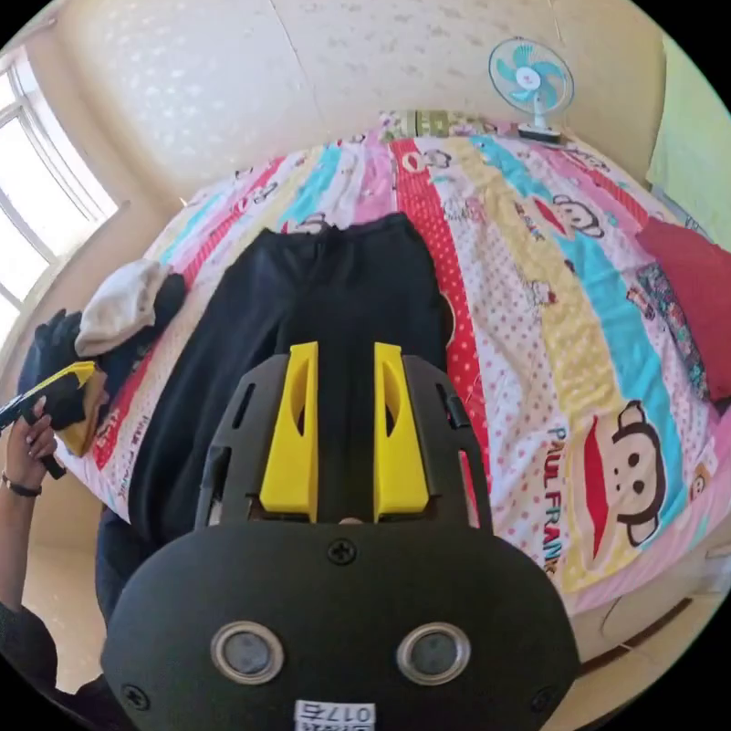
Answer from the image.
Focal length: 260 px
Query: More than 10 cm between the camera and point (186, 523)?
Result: yes
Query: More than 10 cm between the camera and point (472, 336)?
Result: yes
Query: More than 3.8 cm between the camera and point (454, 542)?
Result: yes
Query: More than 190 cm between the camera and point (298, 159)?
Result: no
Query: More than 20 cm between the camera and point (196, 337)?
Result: yes
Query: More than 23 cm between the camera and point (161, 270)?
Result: yes
